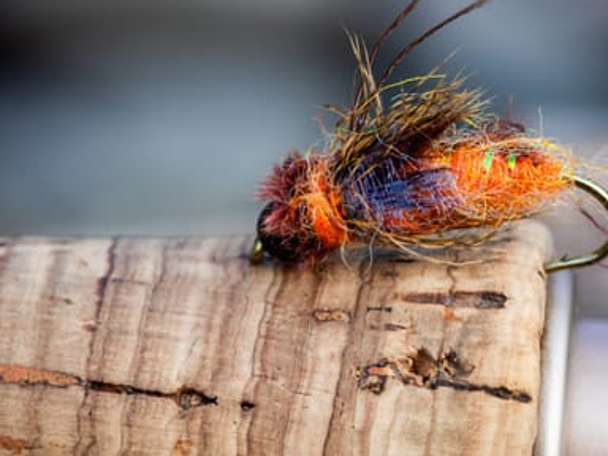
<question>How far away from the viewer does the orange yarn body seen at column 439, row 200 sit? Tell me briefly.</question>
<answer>The orange yarn body seen at column 439, row 200 sits about 6.7 centimeters away.</answer>
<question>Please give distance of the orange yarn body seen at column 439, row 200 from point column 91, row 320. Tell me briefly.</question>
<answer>Somewhere around 1.7 centimeters.</answer>
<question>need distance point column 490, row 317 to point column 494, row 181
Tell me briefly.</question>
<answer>~0.6 centimeters</answer>
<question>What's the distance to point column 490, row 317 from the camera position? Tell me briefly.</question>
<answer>Roughly 6.4 centimeters.</answer>
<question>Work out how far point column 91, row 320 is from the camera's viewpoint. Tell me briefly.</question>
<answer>The camera is 6.8 centimeters from point column 91, row 320.</answer>
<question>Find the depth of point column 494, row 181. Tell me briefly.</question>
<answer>6.7 centimeters from the camera.</answer>
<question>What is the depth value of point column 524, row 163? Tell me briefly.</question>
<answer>Somewhere near 6.7 centimeters.</answer>
